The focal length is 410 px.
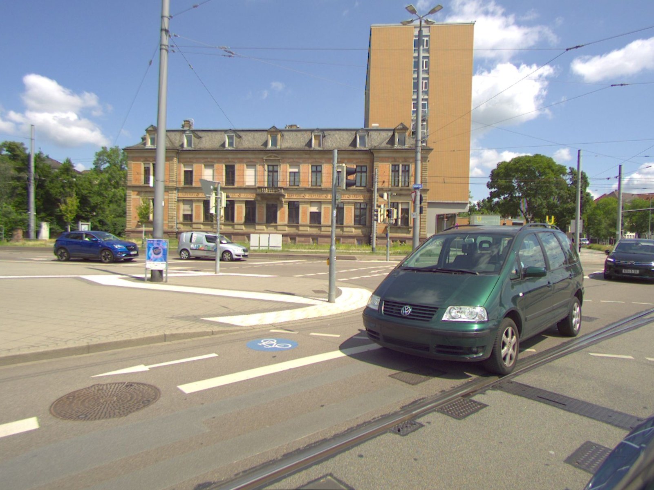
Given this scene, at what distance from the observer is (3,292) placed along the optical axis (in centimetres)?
852

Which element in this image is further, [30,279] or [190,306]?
[30,279]

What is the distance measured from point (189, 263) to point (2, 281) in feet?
34.0

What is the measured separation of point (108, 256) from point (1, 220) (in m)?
34.3

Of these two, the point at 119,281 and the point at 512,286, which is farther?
the point at 119,281

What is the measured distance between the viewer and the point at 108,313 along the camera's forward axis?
6878mm

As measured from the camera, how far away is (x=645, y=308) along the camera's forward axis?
9577 millimetres

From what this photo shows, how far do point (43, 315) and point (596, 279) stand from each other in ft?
57.9

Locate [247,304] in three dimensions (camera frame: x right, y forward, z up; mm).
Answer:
(-1707, 8610, -1233)

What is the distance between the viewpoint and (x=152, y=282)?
11469mm

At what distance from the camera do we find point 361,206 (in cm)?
4699

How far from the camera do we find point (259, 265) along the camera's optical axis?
19903 millimetres

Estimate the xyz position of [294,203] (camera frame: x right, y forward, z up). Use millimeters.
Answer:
(-3853, 47650, 4745)

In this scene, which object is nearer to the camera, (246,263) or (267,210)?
(246,263)

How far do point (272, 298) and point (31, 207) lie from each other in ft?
157

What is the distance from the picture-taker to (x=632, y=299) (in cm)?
1086

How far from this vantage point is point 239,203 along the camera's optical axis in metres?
47.7

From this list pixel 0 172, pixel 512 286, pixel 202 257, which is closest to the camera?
pixel 512 286

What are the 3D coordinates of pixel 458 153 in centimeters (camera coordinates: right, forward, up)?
(2322, 7257, 1549)

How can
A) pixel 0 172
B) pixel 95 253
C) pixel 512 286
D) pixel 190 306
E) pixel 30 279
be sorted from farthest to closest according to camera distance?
pixel 0 172
pixel 95 253
pixel 30 279
pixel 190 306
pixel 512 286

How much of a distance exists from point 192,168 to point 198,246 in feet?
93.2

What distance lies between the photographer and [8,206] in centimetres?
4401

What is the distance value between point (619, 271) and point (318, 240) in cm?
3336
